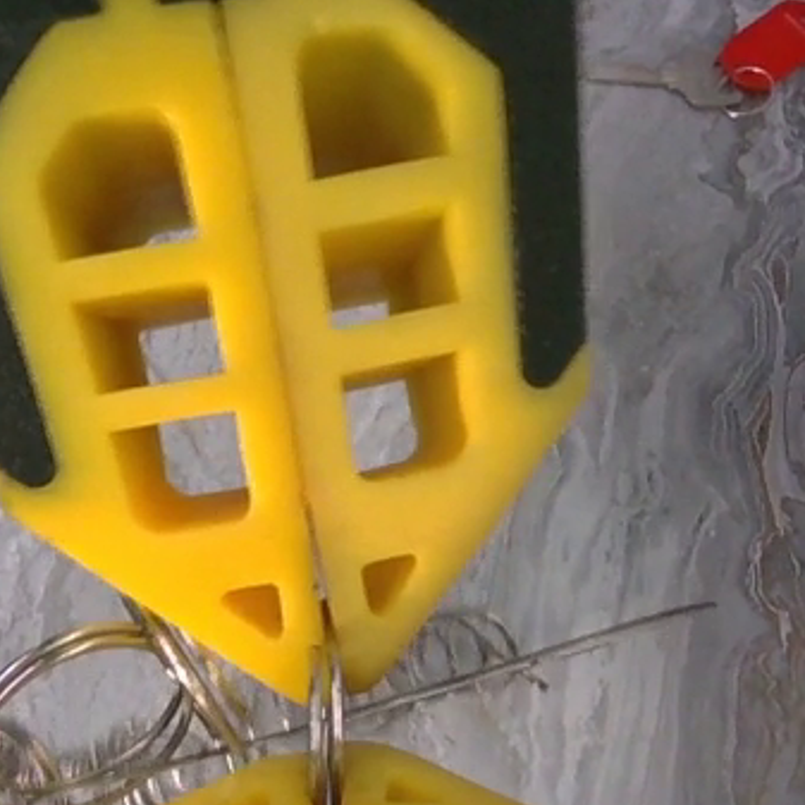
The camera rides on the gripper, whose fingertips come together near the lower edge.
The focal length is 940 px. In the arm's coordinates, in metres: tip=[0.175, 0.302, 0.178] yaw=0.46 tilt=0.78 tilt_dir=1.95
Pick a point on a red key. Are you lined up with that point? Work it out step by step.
Red key: at (772, 46)
Spot straight below the gripper: (278, 779)
Gap right in the image ~ 0.169 m
Gap up in the image ~ 0.232 m
Image right, in the arm's axes = (cos(yaw), sin(yaw)) = (cos(0.46), sin(0.46)) = (0.896, 0.444)
Image up, in the arm's axes = (-sin(yaw), cos(yaw)) = (-0.444, 0.896)
Move = gap right * image right + gap up * image up = 0.169 * (0.896, 0.444) + 0.232 * (-0.444, 0.896) = (0.048, 0.283) m
Goal = tip + move = (0.175, 0.302) + (0.048, 0.283) = (0.223, 0.585) m
Distance to move = sqrt(0.048**2 + 0.283**2) = 0.287 m
Lined up (within 0.02 m)? 0.287 >= 0.02, so no
